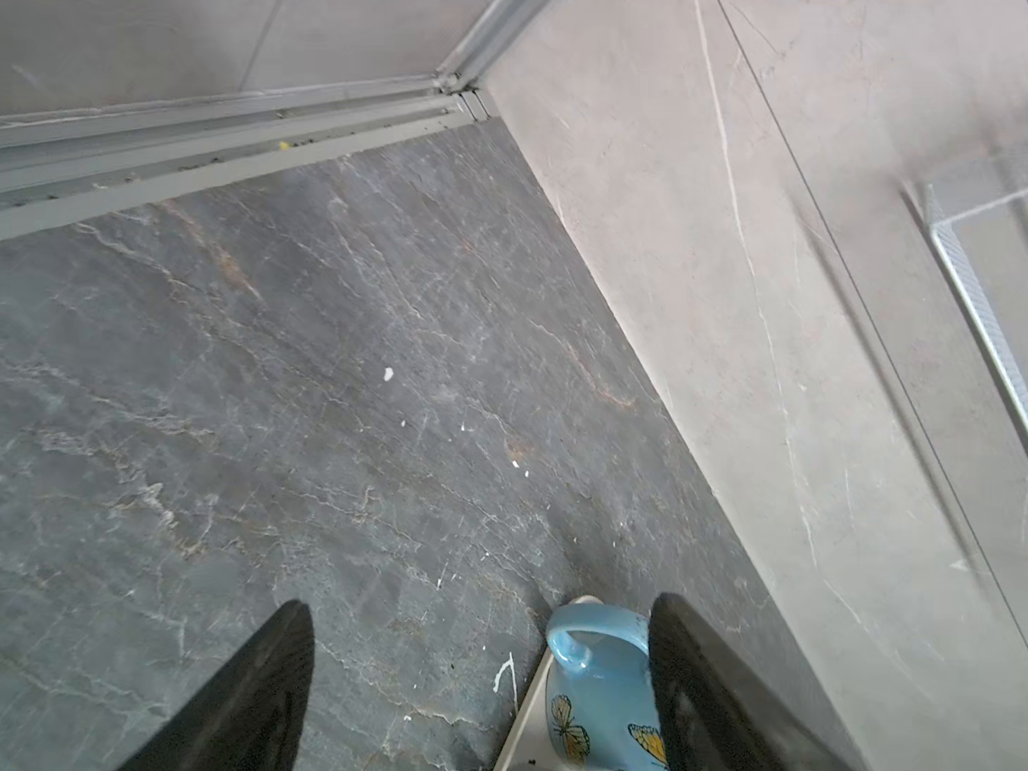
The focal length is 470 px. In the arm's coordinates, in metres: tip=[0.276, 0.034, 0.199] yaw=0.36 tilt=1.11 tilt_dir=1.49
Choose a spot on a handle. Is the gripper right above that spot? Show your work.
Handle: at (594, 618)
Where the gripper would land: (212, 629)
Gap right in the image ≈ 0.204 m
Gap up in the image ≈ 0.003 m
Image right, in the arm's axes = (cos(yaw), sin(yaw)) = (cos(0.36), sin(0.36)) = (0.936, 0.352)
Image up, in the arm's axes = (-sin(yaw), cos(yaw)) = (-0.352, 0.936)
Move = gap right × image right + gap up × image up = 0.204 × (0.936, 0.352) + 0.003 × (-0.352, 0.936) = (0.190, 0.075) m
Target = tip + move = (0.276, 0.034) + (0.190, 0.075) = (0.466, 0.109) m
Distance to move = √(0.190² + 0.075²) = 0.204 m
Lined up (within 0.02 m)? 0.204 ≥ 0.02, so no
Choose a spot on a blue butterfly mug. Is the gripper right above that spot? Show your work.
Blue butterfly mug: at (599, 688)
Where the gripper would land: (212, 629)
Gap right in the image ≈ 0.228 m
Gap up in the image ≈ -0.036 m
Image right, in the arm's axes = (cos(yaw), sin(yaw)) = (cos(0.36), sin(0.36)) = (0.936, 0.352)
Image up, in the arm's axes = (-sin(yaw), cos(yaw)) = (-0.352, 0.936)
Move = gap right × image right + gap up × image up = 0.228 × (0.936, 0.352) + (-0.036) × (-0.352, 0.936) = (0.226, 0.047) m
Target = tip + move = (0.276, 0.034) + (0.226, 0.047) = (0.502, 0.081) m
Distance to move = √(0.226² + 0.047²) = 0.231 m
Lined up (within 0.02 m)? 0.231 ≥ 0.02, so no
